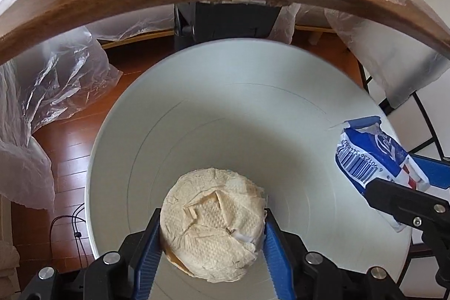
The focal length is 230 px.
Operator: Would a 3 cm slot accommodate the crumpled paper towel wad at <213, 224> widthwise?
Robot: No.
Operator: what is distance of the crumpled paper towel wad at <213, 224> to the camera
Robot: 99 mm.
